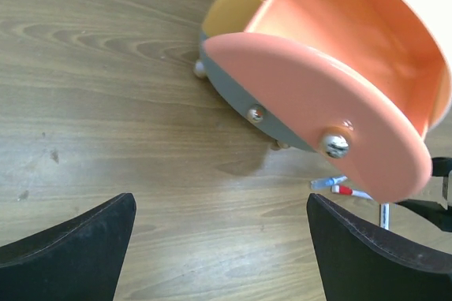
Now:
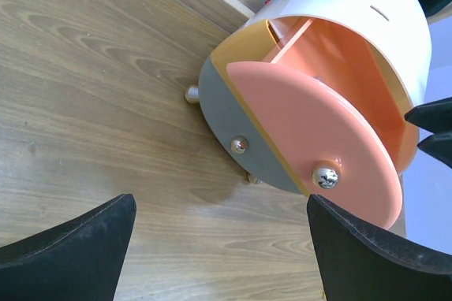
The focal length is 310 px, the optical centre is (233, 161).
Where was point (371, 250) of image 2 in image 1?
on the gripper
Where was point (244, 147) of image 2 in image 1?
[261, 115]
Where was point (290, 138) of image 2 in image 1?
[288, 108]
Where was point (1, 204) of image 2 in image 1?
[39, 211]
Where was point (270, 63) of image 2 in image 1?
[246, 32]
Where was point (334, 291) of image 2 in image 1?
on the gripper
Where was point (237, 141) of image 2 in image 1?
[253, 110]
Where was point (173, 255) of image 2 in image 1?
[209, 232]
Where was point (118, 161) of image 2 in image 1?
[137, 152]
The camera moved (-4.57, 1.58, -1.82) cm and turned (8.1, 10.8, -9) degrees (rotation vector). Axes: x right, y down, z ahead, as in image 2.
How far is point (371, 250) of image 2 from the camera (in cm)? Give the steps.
Match in image 1: it moves with the camera, so can't triangulate
Depth ~ 8.2 cm
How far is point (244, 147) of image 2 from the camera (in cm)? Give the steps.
Match in image 1: (261, 115)
Lens distortion: small
With the camera's turn undone = (261, 115) rotated by (-8.1, -10.8, 9) degrees = (206, 159)
Parallax in x = 206 - 244 = -38 px
Pixels from centre = 206 - 233 = -27 px
Depth = (focal length * move right - pixels from centre * move ahead) / parallax = (310 * (-4.57) - (-27) * (-1.82)) / (-38) = (-1416.7 - 49.14) / (-38) = -1465.84 / (-38) = 38.6 cm
